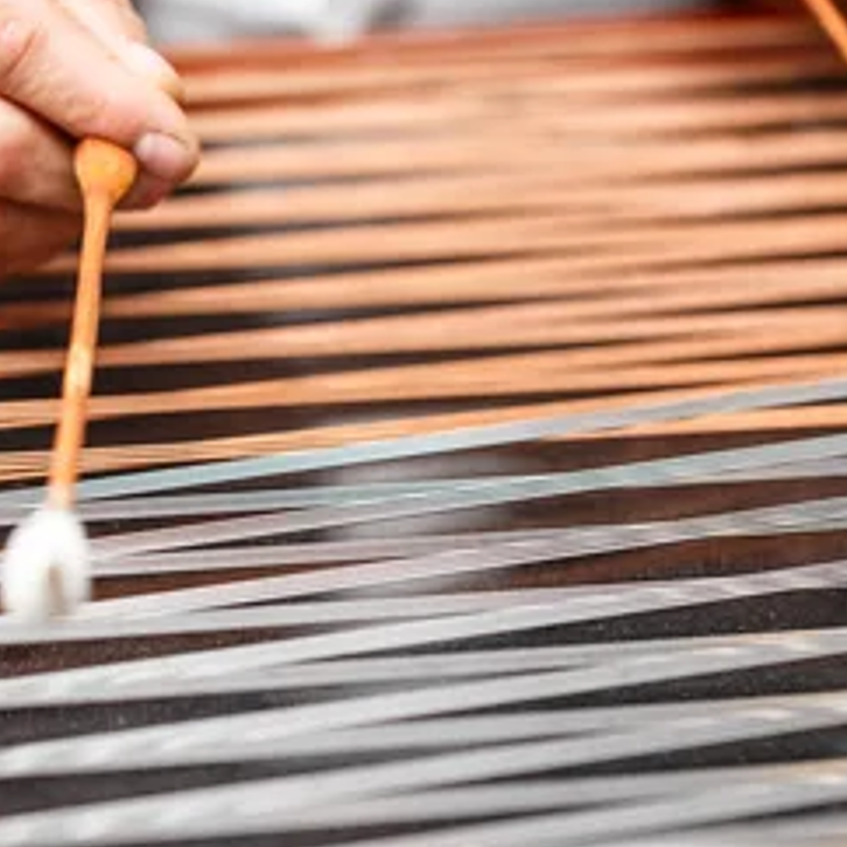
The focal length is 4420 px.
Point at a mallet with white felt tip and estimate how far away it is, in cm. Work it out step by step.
Position in the image: (54, 519)
Endpoints: (40, 617), (110, 145)
Span in pixels = sqrt((110 - 40)^2 + (617 - 145)^2) = 477 px
Physical span ≈ 11.7 cm
Distance from the camera = focal length * physical span / span in pixels = 4420 * 11.7 / 477 = 108.4 cm
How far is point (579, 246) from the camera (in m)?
1.461
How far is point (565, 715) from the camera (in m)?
1.155
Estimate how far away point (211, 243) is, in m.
1.471
